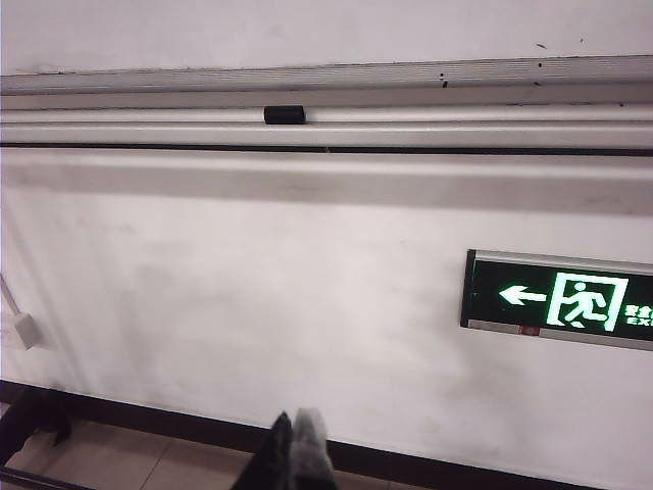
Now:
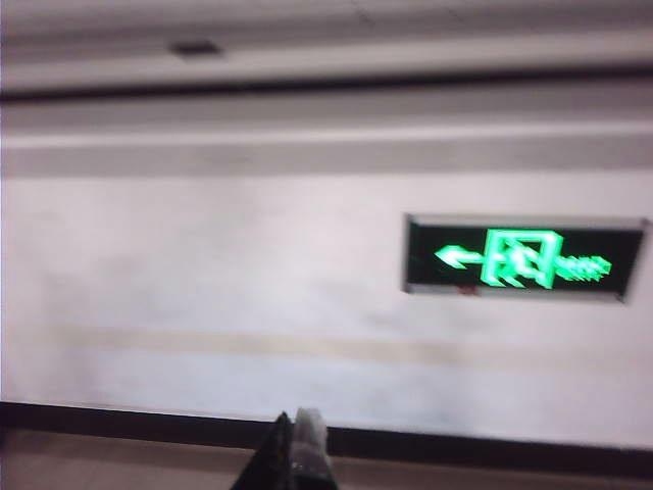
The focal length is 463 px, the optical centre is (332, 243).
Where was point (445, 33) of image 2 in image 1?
[529, 107]
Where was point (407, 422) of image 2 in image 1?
[456, 452]
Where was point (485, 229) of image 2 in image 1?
[550, 270]
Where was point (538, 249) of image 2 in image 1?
[604, 294]
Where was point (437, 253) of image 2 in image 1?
[499, 291]
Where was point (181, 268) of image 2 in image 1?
[243, 286]
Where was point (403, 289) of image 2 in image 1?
[462, 323]
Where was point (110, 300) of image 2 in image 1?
[177, 310]
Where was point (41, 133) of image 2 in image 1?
[126, 155]
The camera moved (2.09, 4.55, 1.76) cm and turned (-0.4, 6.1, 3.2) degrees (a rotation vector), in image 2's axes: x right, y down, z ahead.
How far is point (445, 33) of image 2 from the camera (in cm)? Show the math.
Match in image 1: (529, 107)
Lens distortion: small
With the camera's turn undone = (529, 107) rotated by (0.4, -6.1, -3.2) degrees = (466, 100)
Parallax in y = 100 - 33 = 67 px
Pixels from centre = 100 - 243 = -143 px
Depth = (focal length * move down - pixels from centre * move ahead) / parallax = (463 * 4.55 - (-143) * 1.76) / 67 = (2106.65 - (-251.68)) / 67 = 2358.33 / 67 = 35.2 cm
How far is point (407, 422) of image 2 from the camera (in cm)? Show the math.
Match in image 1: (456, 452)
Lens distortion: small
With the camera's turn undone = (456, 452) rotated by (0.4, -6.1, -3.2) degrees = (415, 438)
Parallax in y = 438 - 422 = 16 px
Pixels from centre = 438 - 243 = 195 px
Depth = (focal length * move down - pixels from centre * move ahead) / parallax = (463 * 4.55 - 195 * 1.76) / 16 = (2106.65 - 343.2) / 16 = 1763.45 / 16 = 110.2 cm
